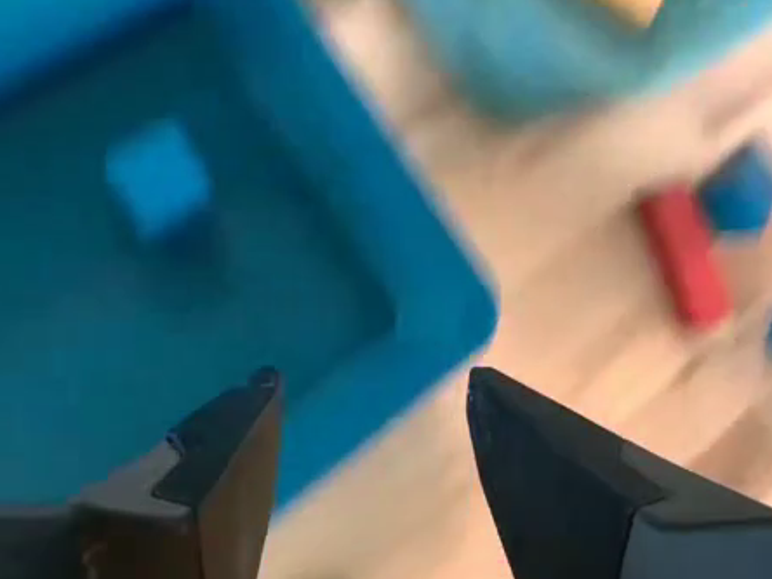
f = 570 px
Robot gripper fingers open to 1 cm: is the red bar block at (680,239) too wide to fit between them? True or false?
True.
The camera is staying still. Which way should the red bar block at (680,239) move so it's centred from side to side in the photo?
Left.
